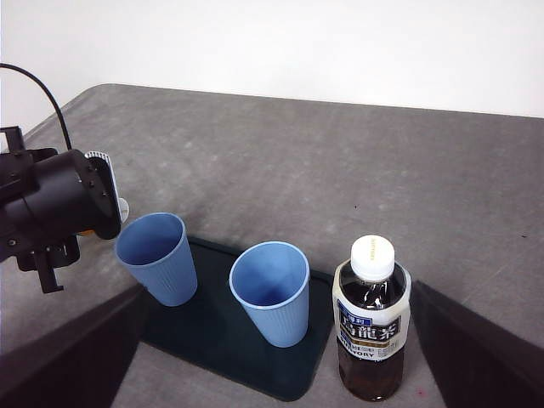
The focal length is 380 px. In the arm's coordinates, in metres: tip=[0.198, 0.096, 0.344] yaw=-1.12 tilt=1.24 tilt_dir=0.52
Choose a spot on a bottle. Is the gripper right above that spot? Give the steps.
Bottle: pixel (371, 286)
Where the gripper would land: below the picture
Gap right in the picture ≈ 0.041 m
Gap up in the picture ≈ 0.101 m
Picture right, in the arm's axes = (cos(yaw), sin(yaw)) = (cos(-1.12), sin(-1.12)) = (0.436, -0.900)
Picture up, in the arm's axes = (-sin(yaw), cos(yaw)) = (0.900, 0.436)
Move = gap right × picture right + gap up × picture up = 0.041 × (0.436, -0.900) + 0.101 × (0.900, 0.436) = (0.109, 0.007) m
Goal = tip + move = (0.198, 0.096) + (0.109, 0.007) = (0.307, 0.103) m
Distance to move = √(0.109² + 0.007²) = 0.109 m
Lined up (within 0.02 m)? 0.109 ≥ 0.02, so no
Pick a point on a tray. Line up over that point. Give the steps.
Tray: pixel (208, 331)
Where the gripper would land: below the picture
Gap right in the picture ≈ -0.146 m
Gap up in the picture ≈ 0.181 m
Picture right, in the arm's axes = (cos(yaw), sin(yaw)) = (cos(-1.12), sin(-1.12)) = (0.436, -0.900)
Picture up, in the arm's axes = (-sin(yaw), cos(yaw)) = (0.900, 0.436)
Move = gap right × picture right + gap up × picture up = -0.146 × (0.436, -0.900) + 0.181 × (0.900, 0.436) = (0.099, 0.210) m
Goal = tip + move = (0.198, 0.096) + (0.099, 0.210) = (0.297, 0.306) m
Distance to move = √(0.099² + 0.210²) = 0.232 m
Lined up to begin with (within 0.02 m)? 0.232 ≥ 0.02, so no
